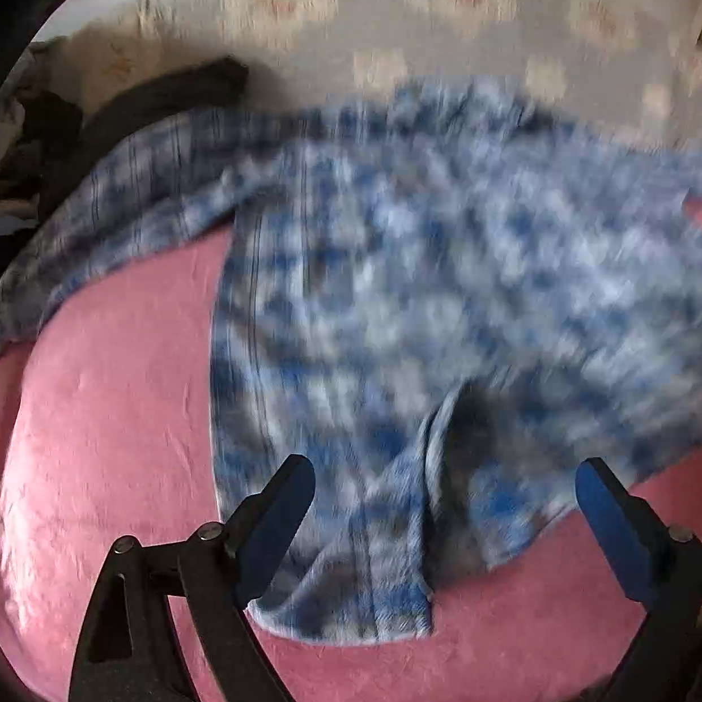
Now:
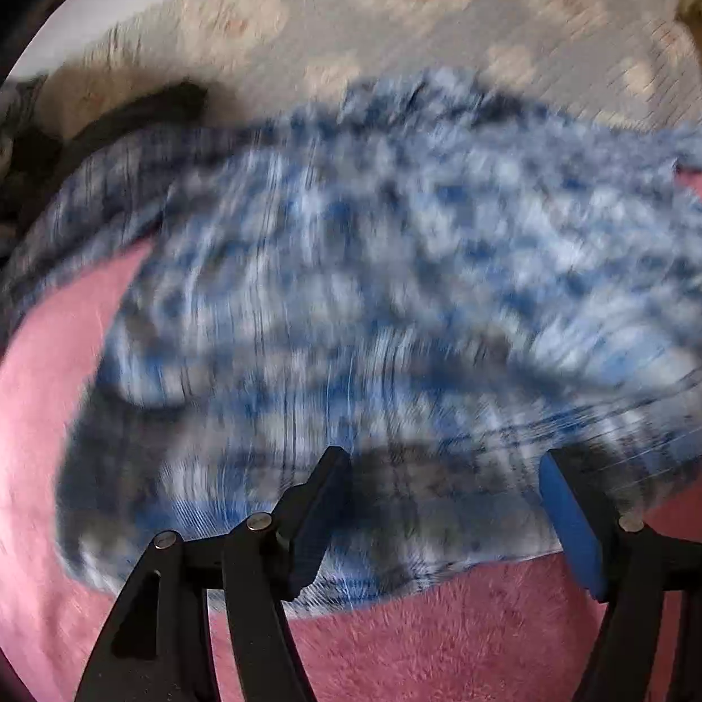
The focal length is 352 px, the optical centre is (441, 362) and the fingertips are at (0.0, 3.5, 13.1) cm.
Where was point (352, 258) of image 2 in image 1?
[448, 279]
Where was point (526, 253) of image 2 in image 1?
[577, 287]
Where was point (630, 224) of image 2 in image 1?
[652, 265]
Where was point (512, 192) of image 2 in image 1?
[568, 231]
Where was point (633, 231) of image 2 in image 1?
[654, 272]
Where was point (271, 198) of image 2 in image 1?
[348, 202]
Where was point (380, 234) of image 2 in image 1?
[465, 258]
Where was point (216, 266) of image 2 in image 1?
[318, 272]
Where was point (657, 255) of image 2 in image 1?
[672, 296]
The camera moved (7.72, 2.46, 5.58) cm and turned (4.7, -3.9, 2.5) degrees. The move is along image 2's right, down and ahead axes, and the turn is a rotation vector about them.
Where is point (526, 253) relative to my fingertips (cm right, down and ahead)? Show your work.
In image 1: (577, 287)
Lens distortion: too large to triangulate
Estimated depth ≈ 21.5 cm
Right of the camera ≈ 5.5 cm
Down from the camera ≈ -7.0 cm
Offset = (right, down, depth) - fingertips = (5.5, -7.0, 21.5) - (0.0, 3.5, 13.1) = (5.5, -10.5, 8.4) cm
If I closed now, would that point be between the fingertips? no
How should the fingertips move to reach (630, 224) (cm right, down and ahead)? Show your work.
In image 1: (652, 265)
Lens distortion: large, but it mostly cancels out here
With the camera's turn undone = (652, 265) rotated by (-4.7, 3.9, -2.5) degrees = (677, 282)
Disparity in y = 282 - 224 = 58 px
Pixels from centre = 282 - 362 = -80 px
Depth = (focal length · move down - pixels from centre · move ahead) / disparity = (352 · 2.46 - (-80) · 5.58) / 58 = (865.92 - (-446.4)) / 58 = 1312.32 / 58 = 22.6 cm
Right of the camera ≈ 14.5 cm
Down from the camera ≈ -10.5 cm
Offset = (right, down, depth) - fingertips = (14.5, -10.5, 22.6) - (0.0, 3.5, 13.1) = (14.5, -14.0, 9.5) cm
If I closed now, would that point be between the fingertips? no
